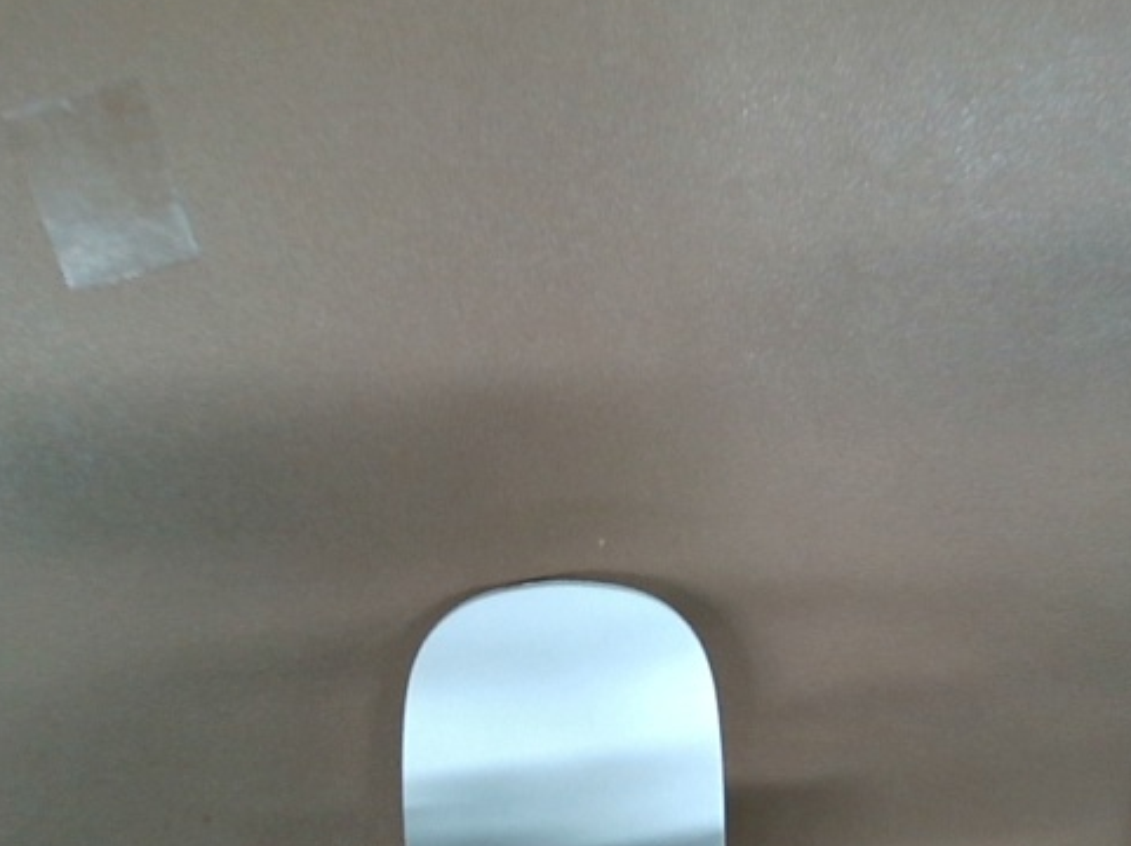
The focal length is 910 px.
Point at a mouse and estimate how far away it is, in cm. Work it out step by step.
Location: (563, 844)
Edges: (405, 840), (725, 840)
Size in the image = 725 − 405 = 320 px
True size ≈ 6.0 cm
Distance from the camera = focal length × true size ÷ size in the image = 910 × 6.0 ÷ 320 = 17.1 cm
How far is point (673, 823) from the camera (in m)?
0.17
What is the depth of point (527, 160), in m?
0.15
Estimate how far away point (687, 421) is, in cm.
16.6
